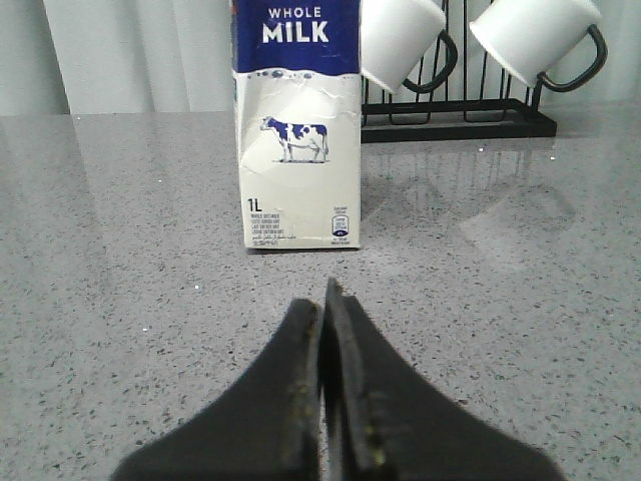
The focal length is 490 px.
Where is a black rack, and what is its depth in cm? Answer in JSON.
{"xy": [444, 114], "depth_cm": 63.1}
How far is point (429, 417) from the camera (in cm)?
6.5
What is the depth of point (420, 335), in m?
0.242
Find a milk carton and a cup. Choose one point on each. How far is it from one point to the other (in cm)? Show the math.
Milk carton: pixel (296, 80), depth ≈ 27.5 cm
Cup: pixel (528, 35), depth ≈ 46.4 cm
Offset across the image ≈ 22.7 cm
Depth offset = 46.4 - 27.5 = 18.9 cm
Distance = √(offset across the image² + depth offset²) = √(22.7² + 18.9²) = 29.5 cm
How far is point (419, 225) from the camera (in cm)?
35.3
